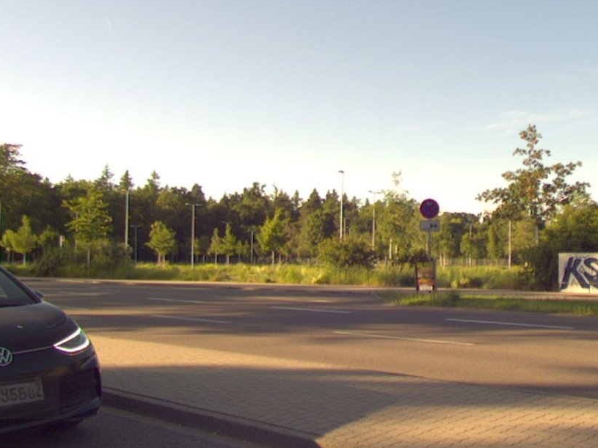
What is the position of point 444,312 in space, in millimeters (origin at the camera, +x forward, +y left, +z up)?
(18644, -3771, -2238)

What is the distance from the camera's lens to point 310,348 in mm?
11249

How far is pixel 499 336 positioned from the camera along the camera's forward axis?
1259 centimetres

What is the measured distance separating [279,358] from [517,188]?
67.7 ft

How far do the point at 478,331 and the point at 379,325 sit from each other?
2325 millimetres

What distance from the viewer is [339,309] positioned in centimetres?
2038

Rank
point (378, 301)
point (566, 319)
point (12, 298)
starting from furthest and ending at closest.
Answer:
point (378, 301)
point (566, 319)
point (12, 298)

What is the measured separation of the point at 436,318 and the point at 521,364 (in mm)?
7711

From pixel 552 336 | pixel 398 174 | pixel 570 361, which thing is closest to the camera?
pixel 570 361

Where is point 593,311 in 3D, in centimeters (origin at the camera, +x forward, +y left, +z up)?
(1729, -720, -207)

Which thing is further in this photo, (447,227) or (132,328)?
(447,227)

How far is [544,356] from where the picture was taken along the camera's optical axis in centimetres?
982

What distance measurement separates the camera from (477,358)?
9562 millimetres

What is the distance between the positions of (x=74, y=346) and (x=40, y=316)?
1.69 feet

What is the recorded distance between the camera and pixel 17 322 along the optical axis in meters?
5.98

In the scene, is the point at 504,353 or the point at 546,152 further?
the point at 546,152

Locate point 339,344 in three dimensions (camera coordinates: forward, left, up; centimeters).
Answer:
(1166, -66, -188)

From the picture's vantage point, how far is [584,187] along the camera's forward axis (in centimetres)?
2797

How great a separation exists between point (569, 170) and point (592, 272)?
4848 millimetres

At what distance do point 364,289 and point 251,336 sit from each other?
17.4 m

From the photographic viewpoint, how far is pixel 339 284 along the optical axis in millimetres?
33340

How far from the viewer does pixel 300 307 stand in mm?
21081

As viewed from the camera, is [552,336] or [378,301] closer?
[552,336]
